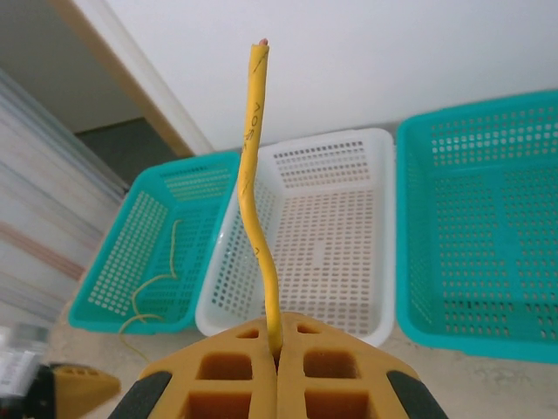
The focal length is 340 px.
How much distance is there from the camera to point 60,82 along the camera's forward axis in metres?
2.749

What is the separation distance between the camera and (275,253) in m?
0.607

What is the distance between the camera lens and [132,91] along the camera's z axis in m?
0.770

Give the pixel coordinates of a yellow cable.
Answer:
(253, 175)

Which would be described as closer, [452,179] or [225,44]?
[452,179]

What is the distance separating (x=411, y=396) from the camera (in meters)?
0.057

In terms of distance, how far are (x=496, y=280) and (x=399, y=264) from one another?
151 mm

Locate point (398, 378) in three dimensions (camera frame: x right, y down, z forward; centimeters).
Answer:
(2.2, 3.1, 6.2)

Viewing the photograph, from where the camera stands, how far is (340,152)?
593 mm

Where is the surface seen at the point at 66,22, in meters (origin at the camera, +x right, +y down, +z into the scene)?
(-0.405, -0.356, 0.656)

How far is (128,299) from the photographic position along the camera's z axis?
0.663 metres

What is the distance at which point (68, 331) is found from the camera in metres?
0.706

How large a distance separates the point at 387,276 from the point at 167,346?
40.2cm

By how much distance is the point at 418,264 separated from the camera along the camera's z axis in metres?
0.438

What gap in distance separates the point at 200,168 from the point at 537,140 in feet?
1.906

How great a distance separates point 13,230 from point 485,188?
920 millimetres

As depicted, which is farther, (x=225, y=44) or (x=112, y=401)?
(x=225, y=44)

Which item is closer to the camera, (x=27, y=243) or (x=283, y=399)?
(x=283, y=399)
